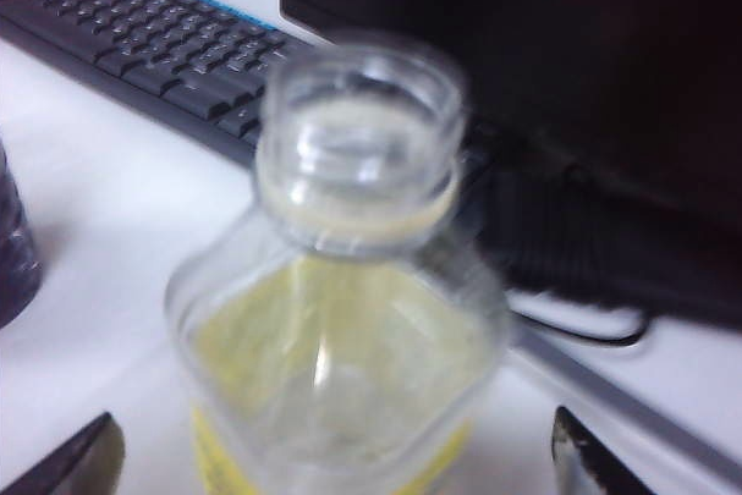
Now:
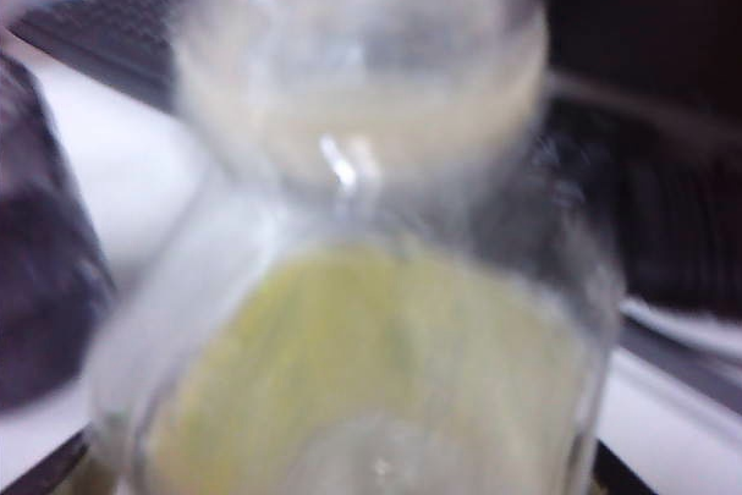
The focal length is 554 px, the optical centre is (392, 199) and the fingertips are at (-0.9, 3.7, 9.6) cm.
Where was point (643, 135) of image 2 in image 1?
[514, 141]
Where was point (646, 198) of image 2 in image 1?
[506, 198]
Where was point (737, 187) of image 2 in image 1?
[576, 194]
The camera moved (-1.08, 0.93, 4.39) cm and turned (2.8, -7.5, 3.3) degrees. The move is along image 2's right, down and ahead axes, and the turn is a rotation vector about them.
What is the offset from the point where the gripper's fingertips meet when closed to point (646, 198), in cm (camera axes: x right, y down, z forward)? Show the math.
Same point in image 1: (506, 198)
Lens distortion: small
Corrected for the turn = (506, 198) rotated by (-2.8, 7.5, -3.3) degrees = (585, 217)
Parallax in x = 585 - 646 = -61 px
Pixels from centre = 585 - 392 = 193 px
Depth = (focal length · move right - pixels from centre · move ahead) / parallax = (554 · (-1.08) - 193 · 4.39) / (-61) = (-598.32 - 847.27) / (-61) = -1445.59 / (-61) = 23.7 cm
Right of the camera = (x - centre x) · depth / focal length = (646 - 392) · 23.7 / 554 = 10.9 cm
Down from the camera = (y - centre y) · depth / focal length = (198 - 199) · 23.7 / 554 = 0.0 cm
From the fingertips = (right, down, depth) - fingertips = (10.9, 0.0, 23.7) - (-0.9, 3.7, 9.6) = (11.8, -3.7, 14.1) cm
Between the fingers? no
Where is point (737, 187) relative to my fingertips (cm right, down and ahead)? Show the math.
Same point in image 1: (576, 194)
Lens distortion: small
Corrected for the turn = (576, 194) rotated by (-2.8, 7.5, -3.3) degrees = (661, 208)
Parallax in x = 661 - 737 = -76 px
Pixels from centre = 661 - 392 = 269 px
Depth = (focal length · move right - pixels from centre · move ahead) / parallax = (554 · (-1.08) - 269 · 4.39) / (-76) = (-598.32 - 1180.91) / (-76) = -1779.23 / (-76) = 23.4 cm
Right of the camera = (x - centre x) · depth / focal length = (737 - 392) · 23.4 / 554 = 14.6 cm
Down from the camera = (y - centre y) · depth / focal length = (187 - 199) · 23.4 / 554 = -0.5 cm
From the fingertips = (right, down, depth) - fingertips = (14.6, -0.5, 23.4) - (-0.9, 3.7, 9.6) = (15.5, -4.2, 13.8) cm
Between the fingers? no
